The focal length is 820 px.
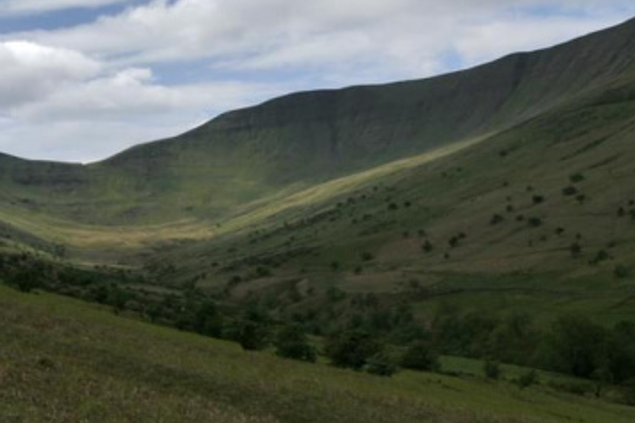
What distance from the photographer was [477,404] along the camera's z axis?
61948mm

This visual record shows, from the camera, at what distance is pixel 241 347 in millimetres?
73715

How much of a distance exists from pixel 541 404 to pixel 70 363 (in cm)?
4954

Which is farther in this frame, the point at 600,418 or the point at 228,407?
the point at 600,418

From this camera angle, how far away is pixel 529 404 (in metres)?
72.3

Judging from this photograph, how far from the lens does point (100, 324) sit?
58176mm

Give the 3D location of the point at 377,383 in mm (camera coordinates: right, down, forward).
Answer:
(4496, 12947, 62559)

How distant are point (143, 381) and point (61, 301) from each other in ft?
120

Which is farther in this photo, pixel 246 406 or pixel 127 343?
pixel 127 343

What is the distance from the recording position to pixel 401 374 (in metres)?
78.0

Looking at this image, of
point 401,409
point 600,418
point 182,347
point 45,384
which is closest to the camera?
point 45,384

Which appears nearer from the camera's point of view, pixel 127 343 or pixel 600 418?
pixel 127 343

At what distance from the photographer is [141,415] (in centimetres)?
3007

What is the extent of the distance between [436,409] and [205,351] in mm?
16704

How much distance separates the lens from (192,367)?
4656 centimetres

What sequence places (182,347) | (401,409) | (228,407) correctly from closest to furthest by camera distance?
(228,407), (401,409), (182,347)

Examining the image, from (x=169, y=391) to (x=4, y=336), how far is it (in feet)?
35.6

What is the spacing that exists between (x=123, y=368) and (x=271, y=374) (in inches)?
475

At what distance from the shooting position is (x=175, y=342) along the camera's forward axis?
5933 centimetres

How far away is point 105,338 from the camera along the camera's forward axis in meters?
50.9

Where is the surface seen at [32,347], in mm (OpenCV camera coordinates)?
(-14911, 7143, 42141)

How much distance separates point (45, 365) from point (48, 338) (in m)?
10.6

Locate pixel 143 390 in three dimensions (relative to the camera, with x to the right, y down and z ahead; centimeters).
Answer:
(-775, 794, 3606)
